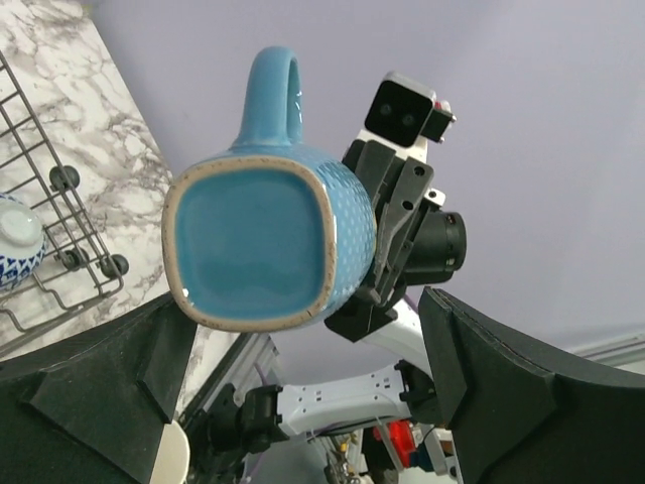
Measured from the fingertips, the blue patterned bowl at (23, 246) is 41.6 cm away.
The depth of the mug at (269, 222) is 11.0 cm.
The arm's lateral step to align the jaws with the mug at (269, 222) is 0.9 cm left.
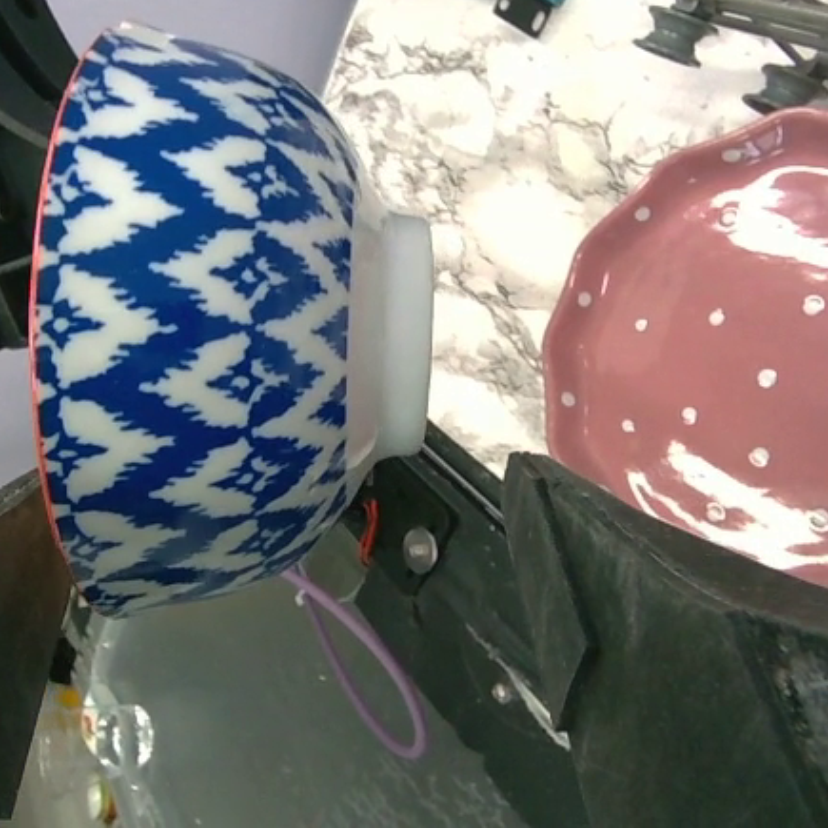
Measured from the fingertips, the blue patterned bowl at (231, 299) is 5.5 cm away.
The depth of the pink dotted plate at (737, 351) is 30.6 cm.
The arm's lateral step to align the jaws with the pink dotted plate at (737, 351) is 17.6 cm right.
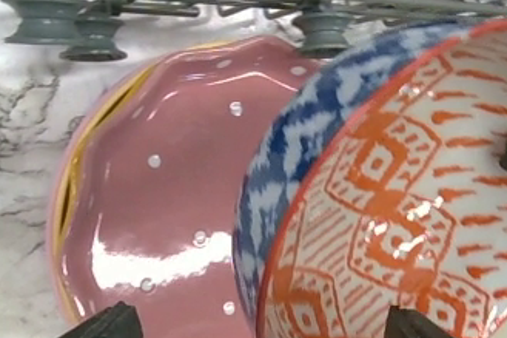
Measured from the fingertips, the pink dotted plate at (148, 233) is 14.5 cm away.
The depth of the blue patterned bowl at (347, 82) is 12.3 cm.
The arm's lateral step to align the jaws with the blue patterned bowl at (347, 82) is 1.9 cm right.
